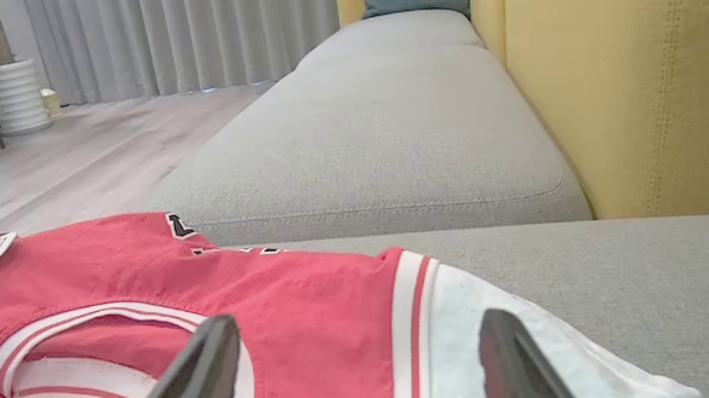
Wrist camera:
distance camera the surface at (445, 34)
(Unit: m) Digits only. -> 1.893
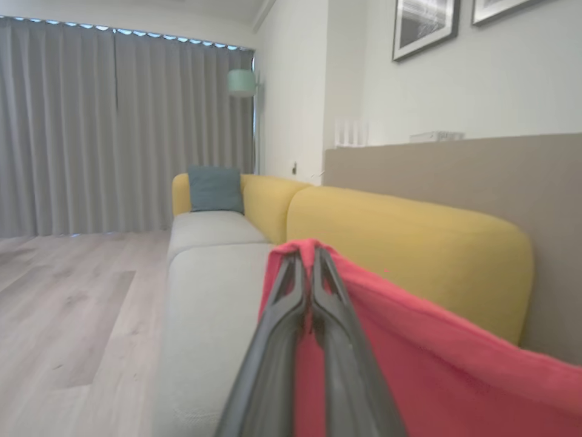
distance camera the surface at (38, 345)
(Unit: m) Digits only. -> 1.263
